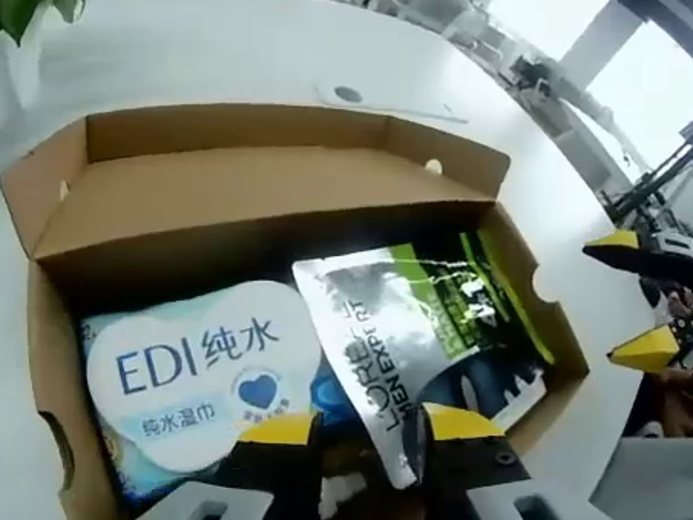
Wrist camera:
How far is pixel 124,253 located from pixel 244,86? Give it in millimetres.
I get 306 millimetres.
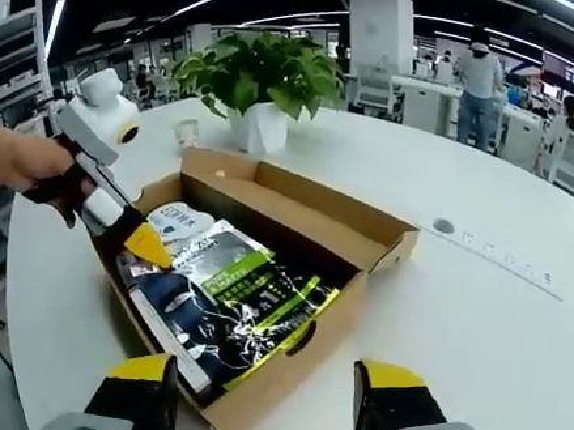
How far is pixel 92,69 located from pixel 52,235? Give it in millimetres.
I get 6777 millimetres.
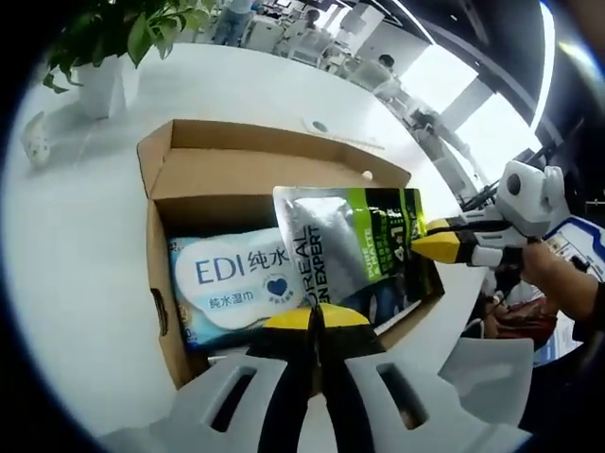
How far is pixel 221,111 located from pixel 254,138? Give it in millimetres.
I get 131 millimetres.
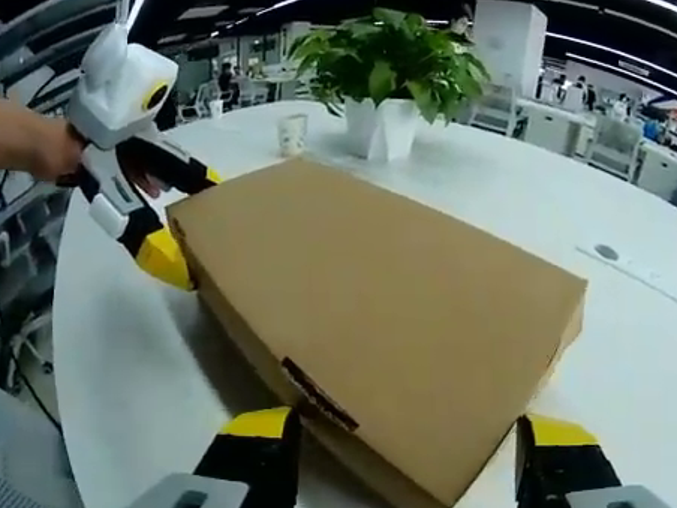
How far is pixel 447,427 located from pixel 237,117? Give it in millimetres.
I get 1386 millimetres.
